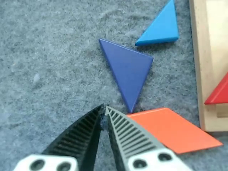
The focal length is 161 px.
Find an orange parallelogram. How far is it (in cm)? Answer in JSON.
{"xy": [171, 128], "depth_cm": 12.0}
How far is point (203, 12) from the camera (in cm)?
12.5
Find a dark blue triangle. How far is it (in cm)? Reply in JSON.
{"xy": [128, 71], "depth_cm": 12.6}
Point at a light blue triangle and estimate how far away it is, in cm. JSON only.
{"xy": [162, 27], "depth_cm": 12.7}
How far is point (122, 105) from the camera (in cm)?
13.4
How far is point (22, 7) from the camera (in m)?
0.15
